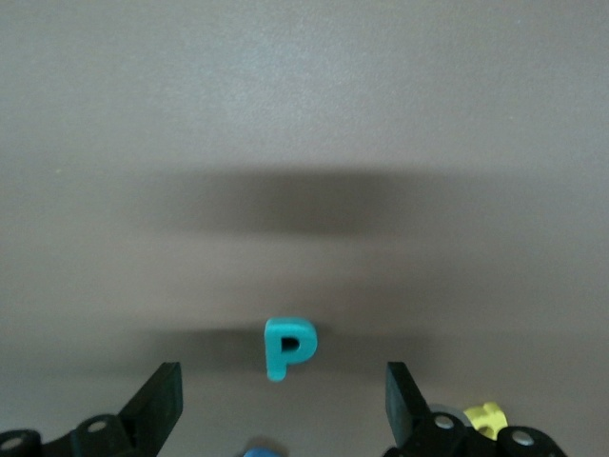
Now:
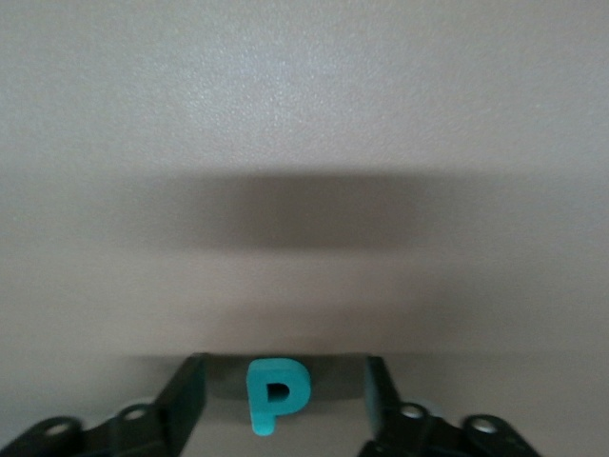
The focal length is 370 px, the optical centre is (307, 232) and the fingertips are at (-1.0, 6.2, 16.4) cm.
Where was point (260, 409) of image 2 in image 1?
[274, 359]
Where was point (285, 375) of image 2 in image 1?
[296, 330]
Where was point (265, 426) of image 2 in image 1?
[278, 373]
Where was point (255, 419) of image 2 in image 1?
[270, 367]
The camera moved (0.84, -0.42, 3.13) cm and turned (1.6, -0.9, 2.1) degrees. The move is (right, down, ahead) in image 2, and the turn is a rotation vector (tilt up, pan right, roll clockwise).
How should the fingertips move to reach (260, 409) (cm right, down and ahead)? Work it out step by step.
In image 1: (274, 359)
Lens distortion: small
Corrected for the turn = (274, 359) rotated by (-1.6, 0.9, -2.1) degrees = (284, 372)
Shift in y = 372 − 409 = -37 px
Pixels from centre = 372 − 232 = 140 px
Depth = (focal length × move down − pixels from centre × move ahead) / shift = (370 × (-0.42) − 140 × 3.13) / (-37) = (-155.4 − 438.2) / (-37) = -593.6 / (-37) = 16.0 cm
Right of the camera = (x − centre x) × depth / focal length = (260 − 307) × 16.0 / 370 = -2.0 cm
Down from the camera = (y − centre y) × depth / focal length = (409 − 232) × 16.0 / 370 = 7.7 cm
Offset = (right, down, depth) − fingertips = (-2.0, 7.7, 16.0) − (-1.0, 6.2, 16.4) = (-1.0, 1.5, -0.4) cm
Is that point where the fingertips would close? maybe
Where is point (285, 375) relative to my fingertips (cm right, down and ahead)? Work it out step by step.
In image 1: (296, 330)
Lens distortion: small
Corrected for the turn = (296, 330) rotated by (-1.6, 0.9, -2.1) degrees = (306, 341)
Shift in y = 341 − 375 = -34 px
Pixels from centre = 341 − 232 = 109 px
Depth = (focal length × move down − pixels from centre × move ahead) / shift = (370 × (-0.42) − 109 × 3.13) / (-34) = (-155.4 − 341.17) / (-34) = -496.57 / (-34) = 14.6 cm
Right of the camera = (x − centre x) × depth / focal length = (285 − 307) × 14.6 / 370 = -0.9 cm
Down from the camera = (y − centre y) × depth / focal length = (375 − 232) × 14.6 / 370 = 5.6 cm
Offset = (right, down, depth) − fingertips = (-0.9, 5.6, 14.6) − (-1.0, 6.2, 16.4) = (0.1, -0.6, -1.8) cm
Is that point where the fingertips would close? yes
